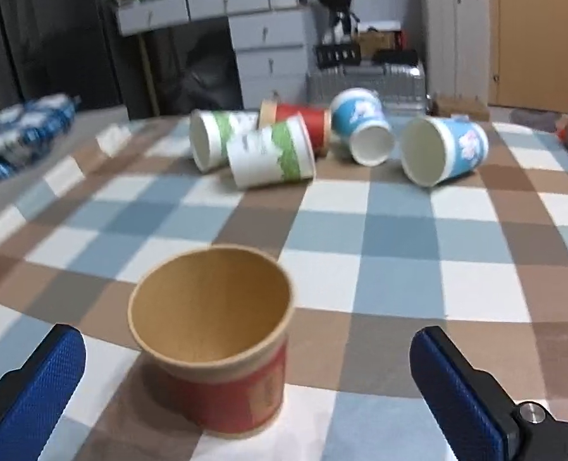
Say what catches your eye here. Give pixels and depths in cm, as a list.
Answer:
- red cup [220, 348]: 21.1 cm
- checked tablecloth [429, 257]: 29.6 cm

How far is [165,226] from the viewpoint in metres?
0.368

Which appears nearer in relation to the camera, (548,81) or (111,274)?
(111,274)

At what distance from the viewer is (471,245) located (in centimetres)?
30.2

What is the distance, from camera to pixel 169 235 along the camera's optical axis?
1.158ft

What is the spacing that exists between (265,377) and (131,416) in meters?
0.102

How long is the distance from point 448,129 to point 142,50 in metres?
2.023

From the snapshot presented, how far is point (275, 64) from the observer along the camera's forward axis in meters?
1.672

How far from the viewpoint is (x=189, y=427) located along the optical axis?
0.625 ft

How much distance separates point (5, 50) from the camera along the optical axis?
1.923 m

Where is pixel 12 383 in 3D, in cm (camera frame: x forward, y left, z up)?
(6.9, 6.2, -3.7)

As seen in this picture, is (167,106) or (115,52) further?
(167,106)

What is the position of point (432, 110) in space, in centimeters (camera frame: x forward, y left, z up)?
(151.4, -63.5, 49.5)

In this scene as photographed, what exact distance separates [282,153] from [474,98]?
1.486 m

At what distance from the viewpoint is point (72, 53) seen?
178.2 centimetres

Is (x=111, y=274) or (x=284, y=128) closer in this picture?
(x=111, y=274)

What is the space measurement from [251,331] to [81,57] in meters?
2.172

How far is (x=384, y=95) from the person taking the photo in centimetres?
139.6
